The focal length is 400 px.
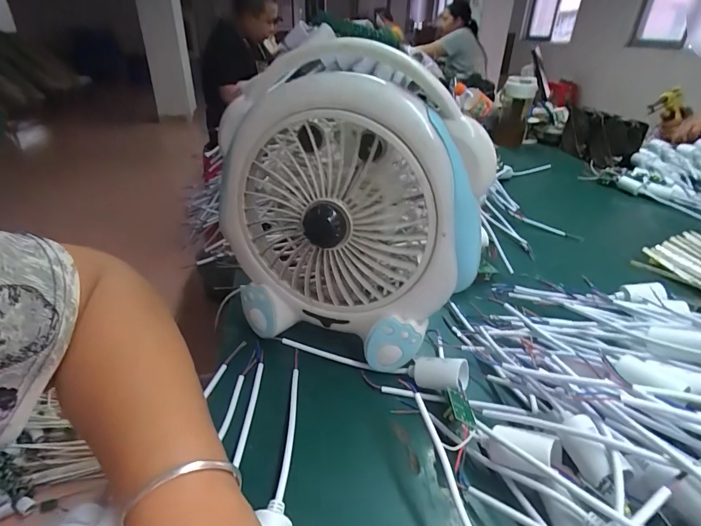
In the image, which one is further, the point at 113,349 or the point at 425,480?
the point at 425,480

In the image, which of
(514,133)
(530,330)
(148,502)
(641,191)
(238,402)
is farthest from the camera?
(514,133)

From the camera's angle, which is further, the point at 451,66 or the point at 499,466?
the point at 451,66

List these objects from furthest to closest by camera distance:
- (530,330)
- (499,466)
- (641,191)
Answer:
(641,191)
(530,330)
(499,466)

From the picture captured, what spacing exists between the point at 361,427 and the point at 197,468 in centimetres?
16.2

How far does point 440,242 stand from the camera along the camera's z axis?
32.8 cm

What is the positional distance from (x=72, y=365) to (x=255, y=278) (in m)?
0.197

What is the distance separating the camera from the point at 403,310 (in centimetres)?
37.1

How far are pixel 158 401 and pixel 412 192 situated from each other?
0.766 ft

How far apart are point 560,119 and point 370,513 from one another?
50.41 inches

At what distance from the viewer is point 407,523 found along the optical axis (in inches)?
10.93

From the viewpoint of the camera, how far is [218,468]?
0.217m

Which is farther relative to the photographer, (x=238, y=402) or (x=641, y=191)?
(x=641, y=191)

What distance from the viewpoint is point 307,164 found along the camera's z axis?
0.353 meters

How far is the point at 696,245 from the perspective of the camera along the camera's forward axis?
0.574 meters

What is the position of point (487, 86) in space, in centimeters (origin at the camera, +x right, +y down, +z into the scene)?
(49.8, -64.5, 145.3)

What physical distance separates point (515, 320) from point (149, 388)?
14.50 inches

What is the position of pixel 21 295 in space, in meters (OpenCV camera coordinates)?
(-0.177, 0.017, 0.214)

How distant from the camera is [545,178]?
91.8 centimetres

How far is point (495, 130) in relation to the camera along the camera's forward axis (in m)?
1.151

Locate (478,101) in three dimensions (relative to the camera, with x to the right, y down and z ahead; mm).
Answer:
(364, -458, 1129)

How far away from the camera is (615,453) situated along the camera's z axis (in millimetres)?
250

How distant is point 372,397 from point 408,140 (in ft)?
0.748
